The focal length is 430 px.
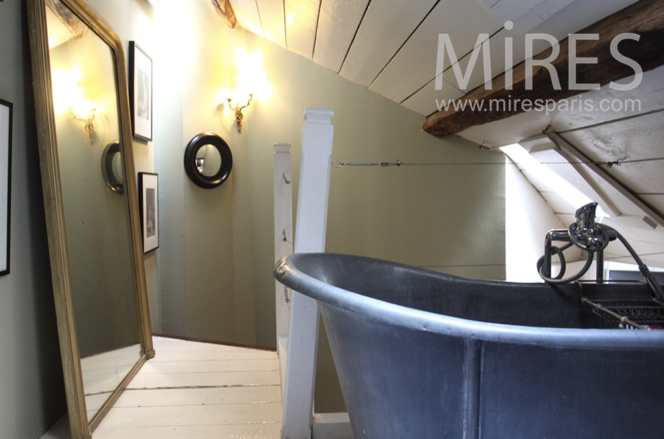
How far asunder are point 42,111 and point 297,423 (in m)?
1.16

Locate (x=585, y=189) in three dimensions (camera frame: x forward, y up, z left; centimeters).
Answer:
(205, 15, -122)

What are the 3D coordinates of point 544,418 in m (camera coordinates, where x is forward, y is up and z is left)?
(0.59, -0.28, -0.30)

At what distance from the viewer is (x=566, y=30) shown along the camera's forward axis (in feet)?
3.83

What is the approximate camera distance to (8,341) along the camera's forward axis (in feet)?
3.70

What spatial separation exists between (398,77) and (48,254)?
1.61 metres

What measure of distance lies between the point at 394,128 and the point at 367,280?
5.61ft

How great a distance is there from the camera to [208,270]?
2.87 meters

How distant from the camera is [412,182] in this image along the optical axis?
2678 mm

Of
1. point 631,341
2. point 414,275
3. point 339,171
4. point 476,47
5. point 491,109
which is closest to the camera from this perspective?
point 631,341

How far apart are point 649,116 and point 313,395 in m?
1.32

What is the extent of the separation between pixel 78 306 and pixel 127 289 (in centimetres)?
44

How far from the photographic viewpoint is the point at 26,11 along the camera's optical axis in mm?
1191

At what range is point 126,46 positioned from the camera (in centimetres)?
203

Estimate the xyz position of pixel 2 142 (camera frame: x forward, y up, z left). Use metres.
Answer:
(1.08, 0.19, 0.84)

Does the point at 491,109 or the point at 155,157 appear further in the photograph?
the point at 155,157

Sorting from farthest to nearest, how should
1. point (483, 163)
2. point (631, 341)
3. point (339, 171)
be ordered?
1. point (339, 171)
2. point (483, 163)
3. point (631, 341)

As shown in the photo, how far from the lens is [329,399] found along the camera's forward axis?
9.17ft

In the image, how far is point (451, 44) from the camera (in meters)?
1.48

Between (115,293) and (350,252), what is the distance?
1.52m

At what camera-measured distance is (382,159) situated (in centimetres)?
269

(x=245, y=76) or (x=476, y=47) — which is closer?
(x=476, y=47)

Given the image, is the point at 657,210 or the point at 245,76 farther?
the point at 245,76
